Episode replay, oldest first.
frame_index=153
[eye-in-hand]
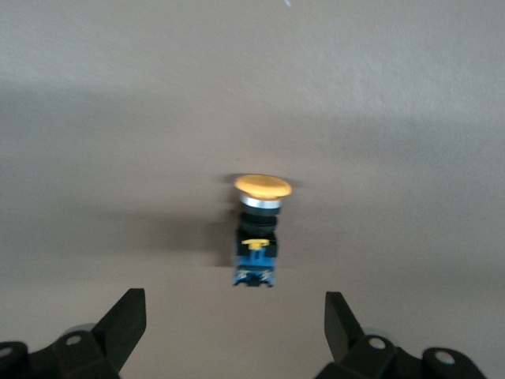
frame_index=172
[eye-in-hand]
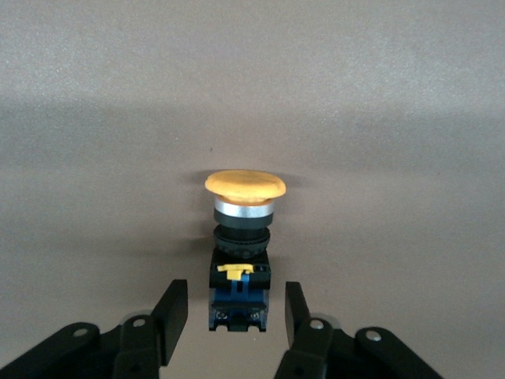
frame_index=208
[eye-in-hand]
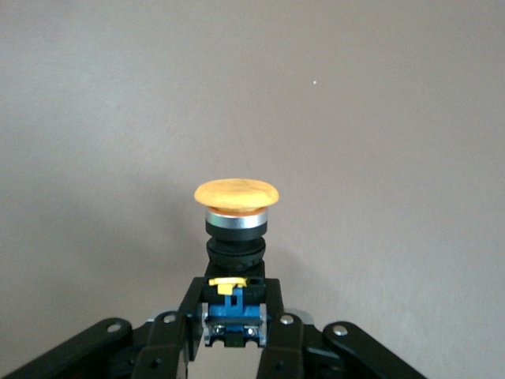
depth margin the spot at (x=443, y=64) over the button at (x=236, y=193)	5.7 in
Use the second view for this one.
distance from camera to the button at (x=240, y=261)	5.5 in
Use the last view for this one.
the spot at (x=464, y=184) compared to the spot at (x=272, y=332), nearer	the spot at (x=272, y=332)
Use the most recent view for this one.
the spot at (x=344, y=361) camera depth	3.9 in
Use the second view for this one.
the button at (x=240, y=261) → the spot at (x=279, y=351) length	3.7 in
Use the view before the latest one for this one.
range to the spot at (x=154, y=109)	6.0 in
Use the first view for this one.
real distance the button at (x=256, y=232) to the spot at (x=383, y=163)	4.5 in
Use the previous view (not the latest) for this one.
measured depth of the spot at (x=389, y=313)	7.6 in
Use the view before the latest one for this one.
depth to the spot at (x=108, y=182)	6.4 in
